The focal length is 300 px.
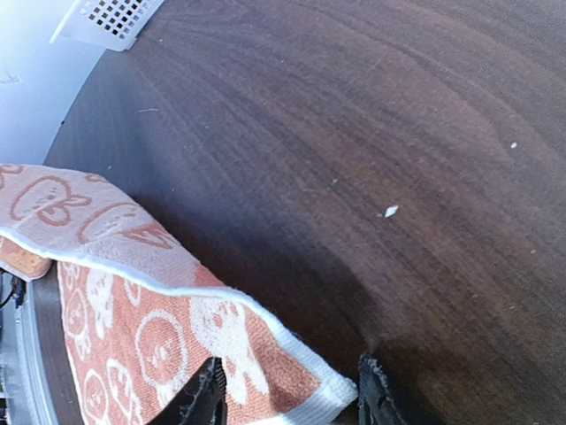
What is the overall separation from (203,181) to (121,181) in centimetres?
10.9

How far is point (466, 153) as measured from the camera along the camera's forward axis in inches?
3.72

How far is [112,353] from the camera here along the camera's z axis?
167mm

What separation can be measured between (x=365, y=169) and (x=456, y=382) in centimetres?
8.6

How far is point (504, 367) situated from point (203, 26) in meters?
0.30

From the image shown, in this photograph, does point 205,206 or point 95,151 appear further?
point 95,151

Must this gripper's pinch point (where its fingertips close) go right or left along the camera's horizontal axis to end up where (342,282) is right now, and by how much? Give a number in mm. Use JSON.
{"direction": "right", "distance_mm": 19}

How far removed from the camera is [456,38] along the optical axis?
0.10m

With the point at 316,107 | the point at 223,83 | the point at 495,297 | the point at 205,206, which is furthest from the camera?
the point at 223,83

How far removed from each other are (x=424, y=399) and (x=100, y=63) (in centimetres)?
60.6

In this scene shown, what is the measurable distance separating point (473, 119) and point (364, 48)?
66 millimetres

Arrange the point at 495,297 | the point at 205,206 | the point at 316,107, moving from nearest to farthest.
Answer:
the point at 495,297 → the point at 316,107 → the point at 205,206

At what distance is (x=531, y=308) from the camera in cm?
7.0

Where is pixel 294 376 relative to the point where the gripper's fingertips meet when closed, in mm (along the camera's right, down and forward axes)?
(1, 5, 4)

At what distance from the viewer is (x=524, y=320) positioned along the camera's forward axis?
0.07 m

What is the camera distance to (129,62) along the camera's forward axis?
0.31 m

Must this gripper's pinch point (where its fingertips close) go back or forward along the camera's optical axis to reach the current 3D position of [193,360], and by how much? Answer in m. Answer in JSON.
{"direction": "forward", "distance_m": 0.037}

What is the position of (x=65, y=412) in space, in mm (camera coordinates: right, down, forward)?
(-241, 219, 212)

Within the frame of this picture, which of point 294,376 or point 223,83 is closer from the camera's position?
point 294,376

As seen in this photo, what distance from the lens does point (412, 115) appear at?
0.11 m

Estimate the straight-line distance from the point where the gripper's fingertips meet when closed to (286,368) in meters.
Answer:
0.007

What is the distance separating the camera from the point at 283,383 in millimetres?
98

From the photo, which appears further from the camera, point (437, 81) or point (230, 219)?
point (230, 219)

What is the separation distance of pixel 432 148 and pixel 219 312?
0.362 feet

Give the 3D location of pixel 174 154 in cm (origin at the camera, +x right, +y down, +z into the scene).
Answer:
(-7.4, -3.7, 18.7)

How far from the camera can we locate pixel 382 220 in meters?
0.11

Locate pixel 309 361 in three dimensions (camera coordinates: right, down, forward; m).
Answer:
(0.008, 0.053, 0.096)
